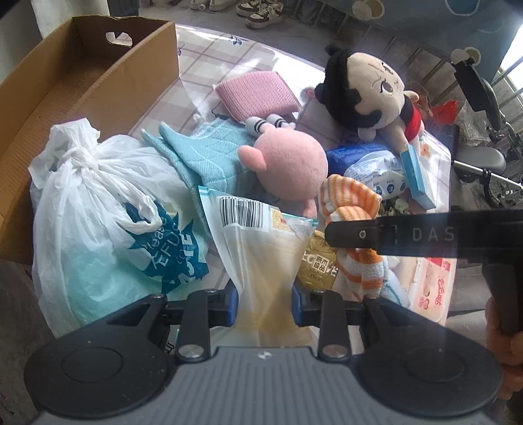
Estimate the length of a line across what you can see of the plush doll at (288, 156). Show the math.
Actual size: about 8.1 cm
Opposite edges: (266, 190), (305, 133)
Apparent size = sqrt((305 - 266)^2 + (190 - 133)^2) = 69 px
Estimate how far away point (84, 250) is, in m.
0.130
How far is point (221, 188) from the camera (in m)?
0.228
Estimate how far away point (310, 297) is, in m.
0.106
